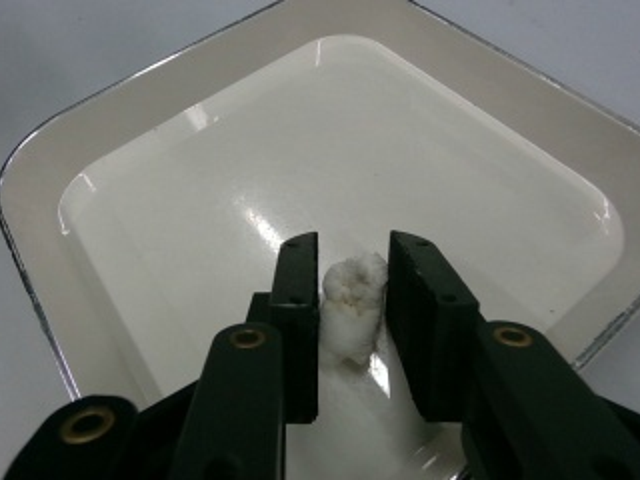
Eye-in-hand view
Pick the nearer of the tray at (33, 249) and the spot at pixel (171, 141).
The tray at (33, 249)
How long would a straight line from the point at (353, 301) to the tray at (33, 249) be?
0.094 m
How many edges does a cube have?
Twelve edges.
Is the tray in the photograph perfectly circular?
No, it has straight sides and rounded corners.
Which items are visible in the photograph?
A tray, a gripper and a small lumpy object.
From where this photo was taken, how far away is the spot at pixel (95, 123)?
0.144 m
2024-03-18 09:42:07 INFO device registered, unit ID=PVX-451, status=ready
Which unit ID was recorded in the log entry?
The recorded unit ID is PVX-451.
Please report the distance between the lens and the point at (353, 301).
0.086 m
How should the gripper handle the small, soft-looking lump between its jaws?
It should close slowly and apply only light pressure to avoid crushing the lump.
